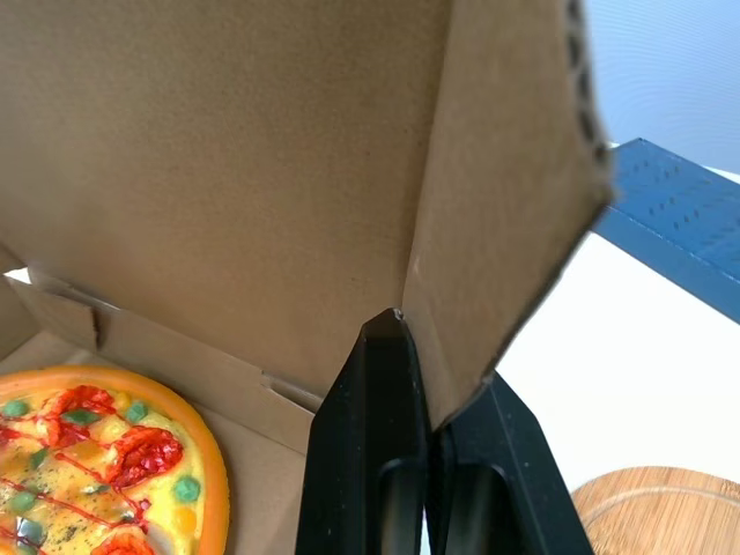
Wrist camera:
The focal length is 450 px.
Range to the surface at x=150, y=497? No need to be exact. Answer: It's 19 cm away.
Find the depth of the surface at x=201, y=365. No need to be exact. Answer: Roughly 22 cm.
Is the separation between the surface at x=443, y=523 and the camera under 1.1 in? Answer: No.
